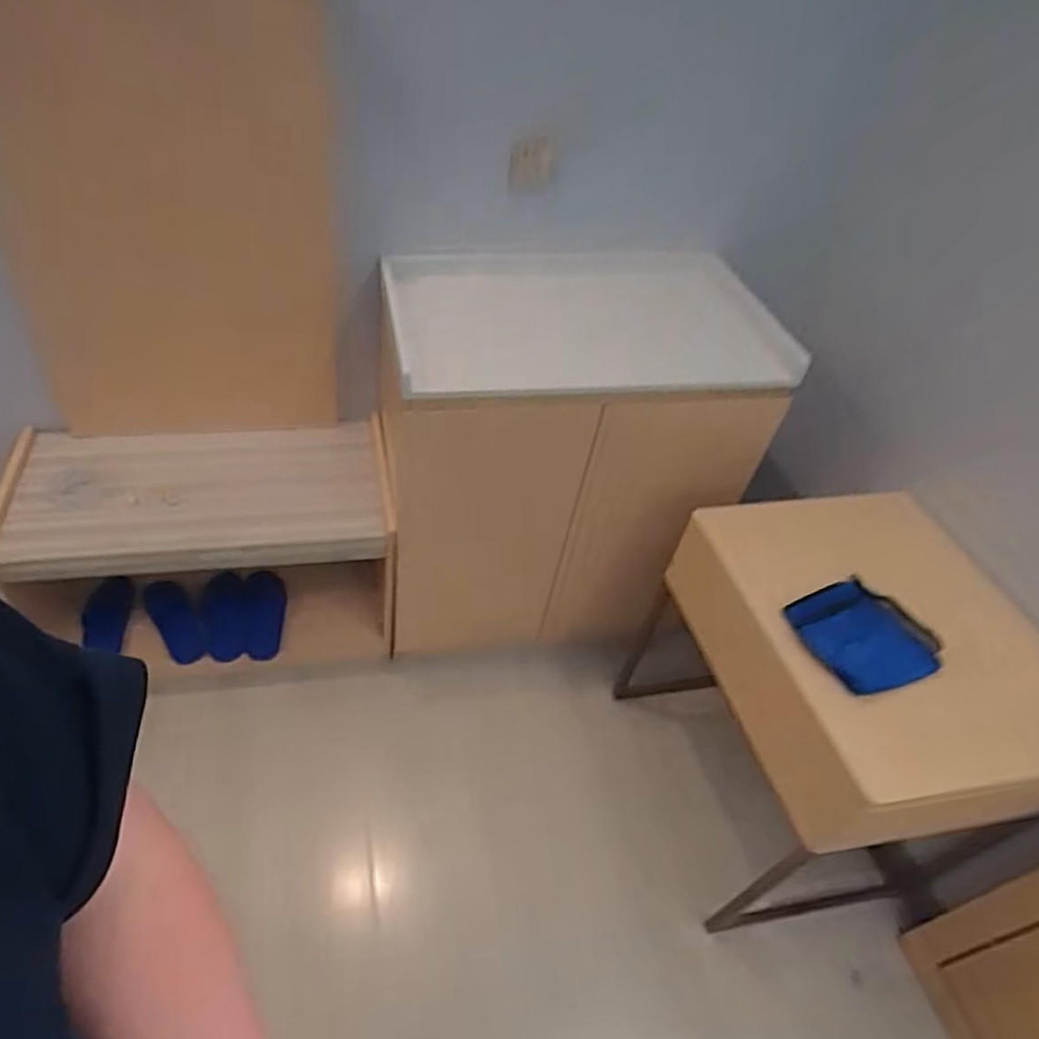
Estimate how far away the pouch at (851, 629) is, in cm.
105.1
